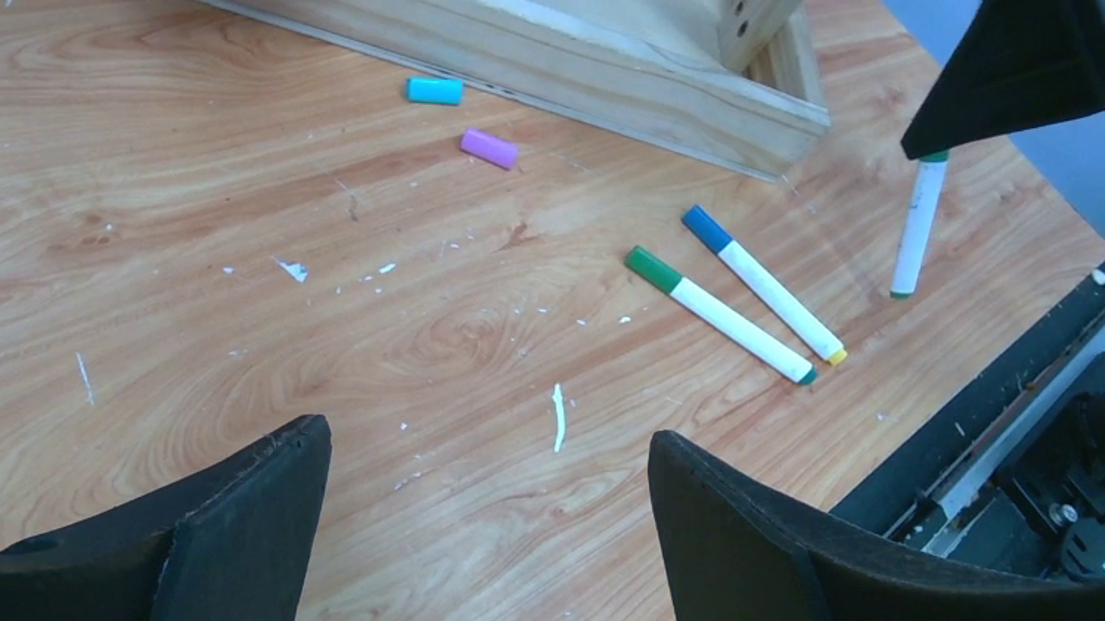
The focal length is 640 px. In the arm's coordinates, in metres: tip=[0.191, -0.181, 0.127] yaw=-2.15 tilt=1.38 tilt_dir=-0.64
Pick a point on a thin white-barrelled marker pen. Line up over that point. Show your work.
Thin white-barrelled marker pen: pixel (921, 220)
Where the gripper would land: (402, 545)
Error right in the image ≈ 0.255 m
Error up in the image ≈ 0.178 m
Image right, in the arm's axes = (cos(yaw), sin(yaw)) = (cos(-2.15), sin(-2.15)) = (-0.547, -0.837)
Image up, in the arm's axes = (-sin(yaw), cos(yaw)) = (0.837, -0.547)
Move = error right * image right + error up * image up = 0.255 * (-0.547, -0.837) + 0.178 * (0.837, -0.547) = (0.010, -0.311) m
Goal = tip + move = (0.191, -0.181) + (0.010, -0.311) = (0.201, -0.492) m
Distance to move = sqrt(0.010^2 + (-0.311)^2) = 0.311 m
Lined up before the move (within 0.02 m)? 0.311 >= 0.02, so no
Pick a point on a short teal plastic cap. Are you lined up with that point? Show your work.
Short teal plastic cap: pixel (434, 90)
Where the gripper would land: (402, 545)
Error right in the image ≈ -0.007 m, after correcting for the viewing angle (in raw pixels, the point is right of the landing spot)
Error up in the image ≈ 0.241 m
Image right, in the arm's axes = (cos(yaw), sin(yaw)) = (cos(-2.15), sin(-2.15)) = (-0.547, -0.837)
Image up, in the arm's axes = (-sin(yaw), cos(yaw)) = (0.837, -0.547)
Move = error right * image right + error up * image up = -0.007 * (-0.547, -0.837) + 0.241 * (0.837, -0.547) = (0.206, -0.126) m
Goal = tip + move = (0.191, -0.181) + (0.206, -0.126) = (0.397, -0.307) m
Distance to move = sqrt(0.206^2 + (-0.126)^2) = 0.241 m
Lined up (within 0.02 m)? 0.241 >= 0.02, so no
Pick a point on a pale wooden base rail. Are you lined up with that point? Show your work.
Pale wooden base rail: pixel (623, 81)
Where the gripper would land: (402, 545)
Error right in the image ≈ 0.096 m
Error up in the image ≈ 0.257 m
Image right, in the arm's axes = (cos(yaw), sin(yaw)) = (cos(-2.15), sin(-2.15)) = (-0.547, -0.837)
Image up, in the arm's axes = (-sin(yaw), cos(yaw)) = (0.837, -0.547)
Move = error right * image right + error up * image up = 0.096 * (-0.547, -0.837) + 0.257 * (0.837, -0.547) = (0.163, -0.221) m
Goal = tip + move = (0.191, -0.181) + (0.163, -0.221) = (0.354, -0.402) m
Distance to move = sqrt(0.163^2 + (-0.221)^2) = 0.275 m
Lined up (within 0.02 m)? 0.275 >= 0.02, so no
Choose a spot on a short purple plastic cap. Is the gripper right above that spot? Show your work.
Short purple plastic cap: pixel (490, 148)
Where the gripper would land: (402, 545)
Error right in the image ≈ 0.027 m
Error up in the image ≈ 0.209 m
Image right, in the arm's axes = (cos(yaw), sin(yaw)) = (cos(-2.15), sin(-2.15)) = (-0.547, -0.837)
Image up, in the arm's axes = (-sin(yaw), cos(yaw)) = (0.837, -0.547)
Move = error right * image right + error up * image up = 0.027 * (-0.547, -0.837) + 0.209 * (0.837, -0.547) = (0.160, -0.137) m
Goal = tip + move = (0.191, -0.181) + (0.160, -0.137) = (0.351, -0.318) m
Distance to move = sqrt(0.160^2 + (-0.137)^2) = 0.211 m
Lined up (within 0.02 m)? 0.211 >= 0.02, so no
